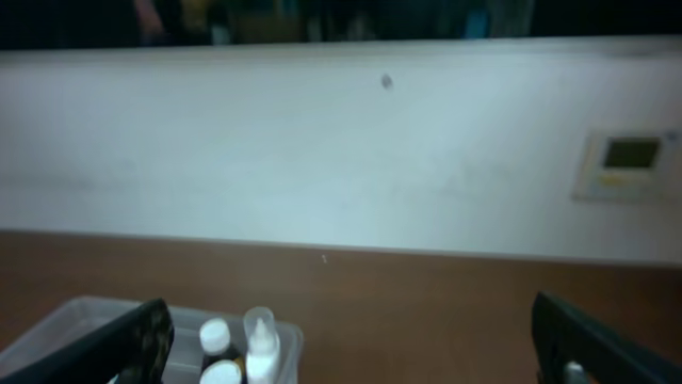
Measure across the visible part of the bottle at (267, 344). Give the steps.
Actual span ≈ 3.3 cm
Opposite edges: (248, 346), (279, 344)
Span in the image = sqrt((279 - 248)^2 + (346 - 344)^2) = 31 px
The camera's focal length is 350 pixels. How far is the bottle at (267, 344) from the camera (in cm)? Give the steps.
Depth = focal length * actual span / span in the image = 350 * 3.3 / 31 = 37.3 cm
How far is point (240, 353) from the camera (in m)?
0.40
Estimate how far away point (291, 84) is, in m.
0.62
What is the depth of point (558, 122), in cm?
59.4
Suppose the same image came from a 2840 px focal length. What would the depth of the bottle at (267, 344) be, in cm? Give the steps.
Depth = focal length * actual span / span in the image = 2840 * 3.3 / 31 = 302.3 cm
